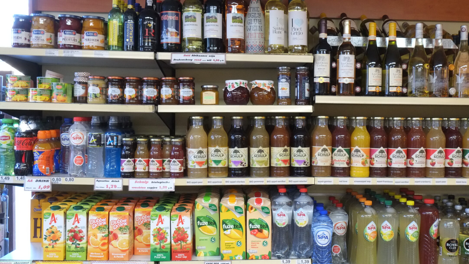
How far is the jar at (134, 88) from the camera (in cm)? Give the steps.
Opposite edges: (133, 76), (133, 104)
Physical size ≈ 11.0 cm
Apparent size = 104 - 76 = 28 px
Focal length ≈ 510 px
Depth = focal length · physical size / apparent size = 510 · 11.0 / 28 = 200.4 cm
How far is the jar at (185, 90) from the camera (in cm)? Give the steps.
Opposite edges: (186, 77), (186, 104)
Physical size ≈ 11.0 cm
Apparent size = 104 - 77 = 27 px
Depth = focal length · physical size / apparent size = 510 · 11.0 / 27 = 207.8 cm
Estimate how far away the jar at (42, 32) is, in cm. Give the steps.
Opposite edges: (42, 13), (42, 48)
Physical size ≈ 13.5 cm
Apparent size = 48 - 13 = 35 px
Depth = focal length · physical size / apparent size = 510 · 13.5 / 35 = 196.7 cm
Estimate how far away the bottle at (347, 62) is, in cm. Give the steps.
Opposite edges: (347, 19), (345, 95)
Physical size ≈ 30.9 cm
Apparent size = √((347 - 345)² + (95 - 19)²) = 76 px
Depth = focal length · physical size / apparent size = 510 · 30.9 / 76 = 207.4 cm
